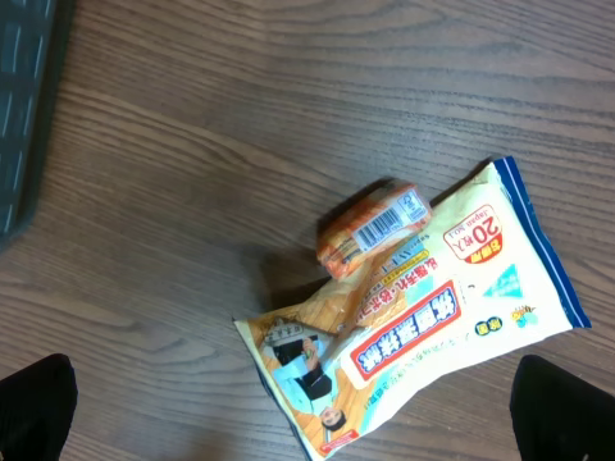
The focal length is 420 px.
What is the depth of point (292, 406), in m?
0.278
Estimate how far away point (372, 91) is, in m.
0.289
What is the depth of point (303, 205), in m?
0.307
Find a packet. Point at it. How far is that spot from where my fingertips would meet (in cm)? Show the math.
Where the fingertips would meet: at (282, 378), depth: about 9.5 cm
Packet: at (456, 295), depth: about 28.2 cm
Ahead = object depth - fingertip depth = 28.2 - 9.5 = 18.7 cm
Right of the fingertips: about 11.7 cm
Down from the fingertips: about 0.9 cm
Distance = sqrt(ahead^2 + right^2 + down^2) = sqrt(18.7^2 + 11.7^2 + 0.9^2) = 22.1 cm
